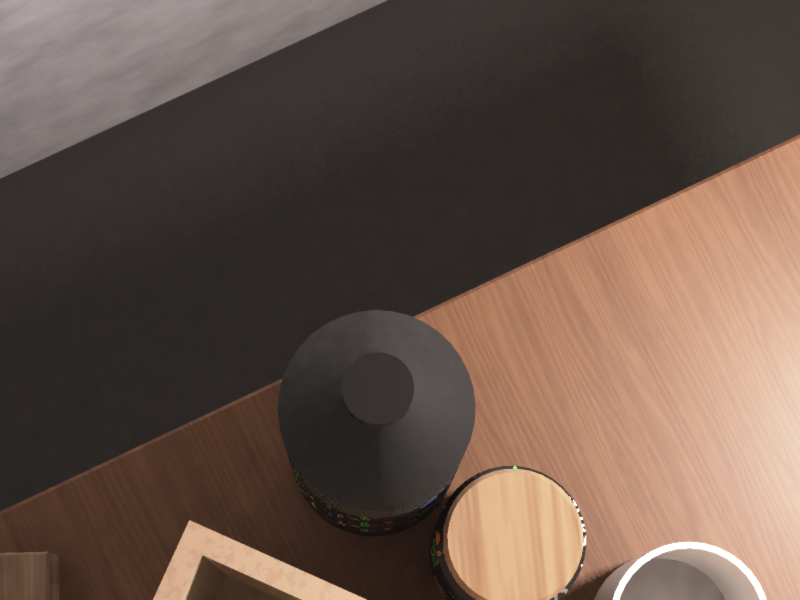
depth of the bottle at column 375, row 420:
1.1 meters
the jar at column 508, row 538 → the bottle at column 375, row 420 length:
0.2 meters
the surface at column 49, row 595–the surface at column 687, row 570 distance:
0.3 meters
distance from camera to the jar at column 508, row 538:
1.2 meters
range to the surface at column 687, row 570:
1.4 meters
estimated depth of the surface at column 459, row 504:
1.2 meters
closer: the surface at column 49, row 595 or the surface at column 509, row 83:
The surface at column 49, row 595
